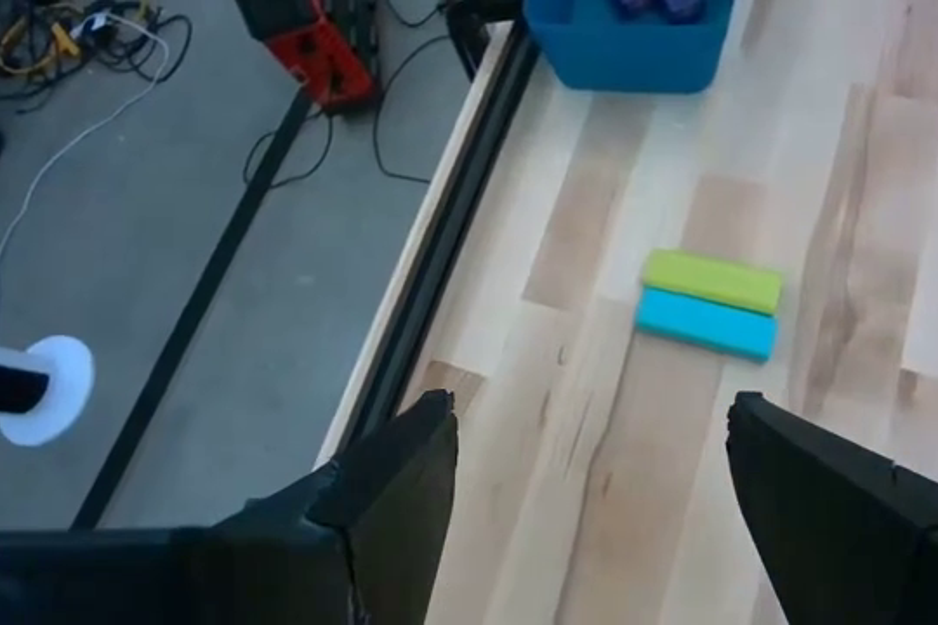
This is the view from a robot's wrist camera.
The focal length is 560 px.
Would a 10 cm advance of the TCP along its approach vector fall short of the cyan block at pixel <733, 330>? Reply YES or NO. Answer: YES
Sideways adjustment for the yellow-green block at pixel <718, 280>? Answer: 9.0 cm to the right
Is the cyan block at pixel <733, 330> leftward or rightward of the gripper? Answer: Right
